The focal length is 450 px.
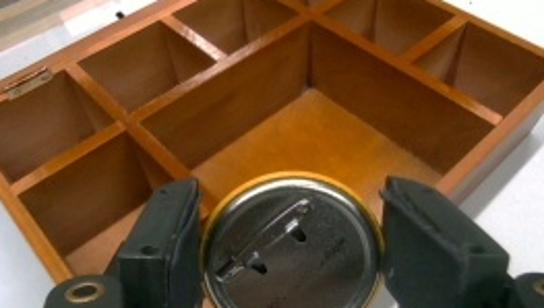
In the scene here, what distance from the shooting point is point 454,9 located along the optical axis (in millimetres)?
275

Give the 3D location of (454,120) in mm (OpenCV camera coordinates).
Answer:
(90, -16, 231)

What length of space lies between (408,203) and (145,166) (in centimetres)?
15.6

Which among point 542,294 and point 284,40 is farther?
point 284,40

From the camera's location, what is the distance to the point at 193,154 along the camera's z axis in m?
0.254

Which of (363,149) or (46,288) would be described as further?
(363,149)

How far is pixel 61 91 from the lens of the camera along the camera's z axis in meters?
0.244

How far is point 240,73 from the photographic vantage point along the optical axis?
0.248 m

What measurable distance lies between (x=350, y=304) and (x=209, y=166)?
0.176 metres

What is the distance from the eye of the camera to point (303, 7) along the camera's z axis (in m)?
0.275

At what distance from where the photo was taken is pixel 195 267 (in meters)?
0.087

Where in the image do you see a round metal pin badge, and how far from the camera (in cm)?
(290, 257), 9.4 cm

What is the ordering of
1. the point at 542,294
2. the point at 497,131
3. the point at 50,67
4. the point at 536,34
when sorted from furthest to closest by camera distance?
the point at 536,34
the point at 50,67
the point at 497,131
the point at 542,294

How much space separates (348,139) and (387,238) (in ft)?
0.594

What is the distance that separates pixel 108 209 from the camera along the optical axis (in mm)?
227

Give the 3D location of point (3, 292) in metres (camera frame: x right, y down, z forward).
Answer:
(-0.134, 0.069, 0.211)

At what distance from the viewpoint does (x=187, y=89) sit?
22.7 cm

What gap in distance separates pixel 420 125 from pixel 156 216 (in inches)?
7.80
